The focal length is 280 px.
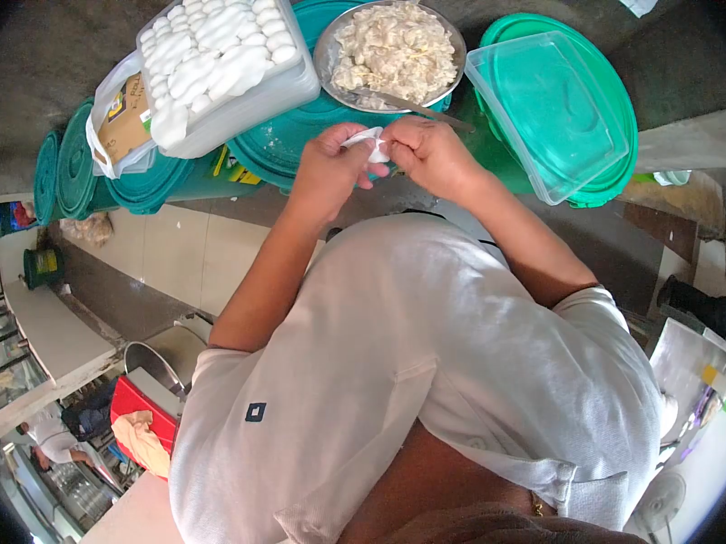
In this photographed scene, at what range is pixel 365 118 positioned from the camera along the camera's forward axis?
0.448 meters

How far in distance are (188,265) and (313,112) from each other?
150.6 centimetres

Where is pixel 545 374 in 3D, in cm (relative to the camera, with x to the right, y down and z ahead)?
(12.6, 7.2, 15.3)

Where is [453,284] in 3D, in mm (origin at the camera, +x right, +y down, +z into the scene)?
(79, 11, 233)

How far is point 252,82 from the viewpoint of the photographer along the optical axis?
1.037ft

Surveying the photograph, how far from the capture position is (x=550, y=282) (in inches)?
10.99

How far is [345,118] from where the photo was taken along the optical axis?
45.0cm

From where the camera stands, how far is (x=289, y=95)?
36.7 centimetres

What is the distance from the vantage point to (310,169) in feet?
0.902

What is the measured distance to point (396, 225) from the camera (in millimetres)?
324

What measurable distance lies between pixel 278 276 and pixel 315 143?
0.153 m

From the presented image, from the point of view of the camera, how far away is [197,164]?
1.657 ft

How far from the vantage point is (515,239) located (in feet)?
0.923

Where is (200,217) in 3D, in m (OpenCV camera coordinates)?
(-0.965, -0.314, 1.430)

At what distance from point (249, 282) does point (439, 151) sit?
25.7 cm
